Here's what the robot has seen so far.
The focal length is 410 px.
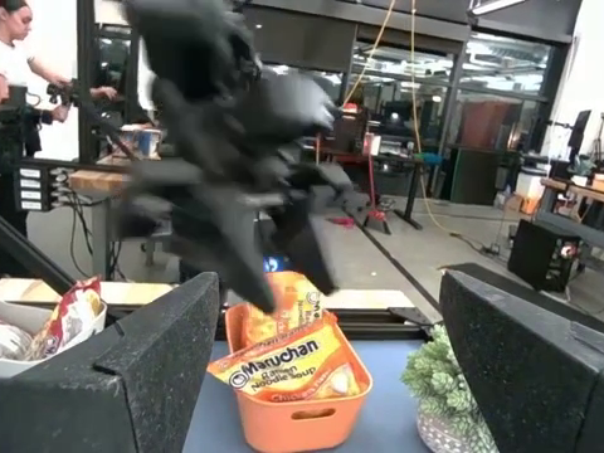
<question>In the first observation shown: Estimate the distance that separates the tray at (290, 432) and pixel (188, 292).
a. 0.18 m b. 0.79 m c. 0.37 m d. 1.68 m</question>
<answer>c</answer>
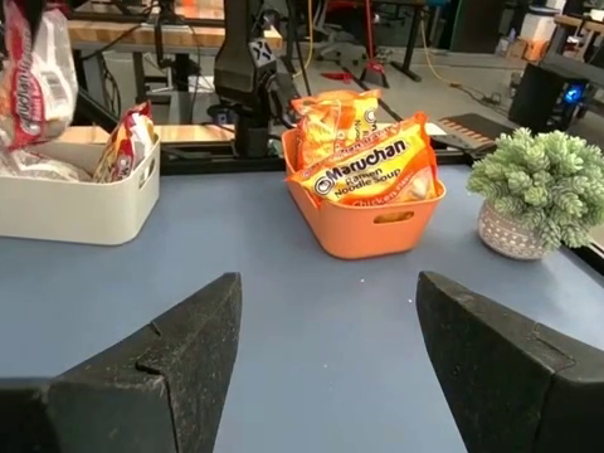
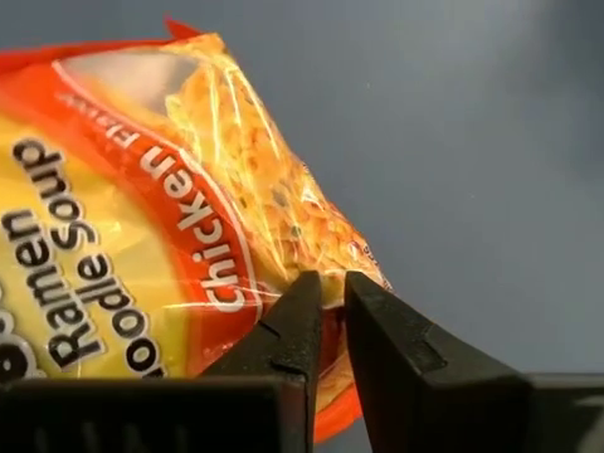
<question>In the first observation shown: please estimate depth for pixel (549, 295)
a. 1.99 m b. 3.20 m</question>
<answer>b</answer>
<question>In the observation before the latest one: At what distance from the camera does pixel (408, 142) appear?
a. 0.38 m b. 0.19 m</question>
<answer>a</answer>
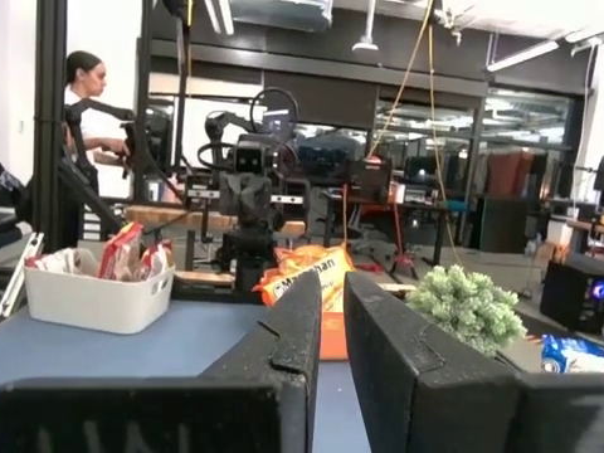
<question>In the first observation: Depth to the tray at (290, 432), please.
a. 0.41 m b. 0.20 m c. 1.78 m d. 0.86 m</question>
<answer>a</answer>
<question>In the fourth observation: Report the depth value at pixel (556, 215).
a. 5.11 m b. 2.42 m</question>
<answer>a</answer>
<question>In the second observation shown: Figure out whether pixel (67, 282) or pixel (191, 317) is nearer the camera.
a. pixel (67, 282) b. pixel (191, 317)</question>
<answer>b</answer>
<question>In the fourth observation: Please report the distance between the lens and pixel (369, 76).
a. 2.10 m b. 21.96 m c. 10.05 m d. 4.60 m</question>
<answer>d</answer>
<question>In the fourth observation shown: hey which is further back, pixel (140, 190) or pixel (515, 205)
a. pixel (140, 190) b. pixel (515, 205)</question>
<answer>b</answer>
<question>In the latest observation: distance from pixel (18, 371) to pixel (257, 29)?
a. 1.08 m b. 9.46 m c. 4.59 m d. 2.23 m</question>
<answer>c</answer>
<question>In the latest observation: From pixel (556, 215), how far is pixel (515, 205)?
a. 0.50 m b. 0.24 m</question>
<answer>a</answer>
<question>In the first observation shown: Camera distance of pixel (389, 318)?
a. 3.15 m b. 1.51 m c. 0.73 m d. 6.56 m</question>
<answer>c</answer>
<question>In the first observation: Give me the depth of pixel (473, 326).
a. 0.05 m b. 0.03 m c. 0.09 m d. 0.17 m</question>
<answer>c</answer>
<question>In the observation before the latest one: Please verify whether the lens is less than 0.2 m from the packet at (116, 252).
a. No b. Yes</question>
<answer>b</answer>
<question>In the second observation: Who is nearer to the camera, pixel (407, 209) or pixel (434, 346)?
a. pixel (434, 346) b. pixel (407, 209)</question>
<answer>a</answer>
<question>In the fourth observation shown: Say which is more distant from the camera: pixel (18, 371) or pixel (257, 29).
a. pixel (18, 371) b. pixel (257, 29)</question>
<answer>b</answer>
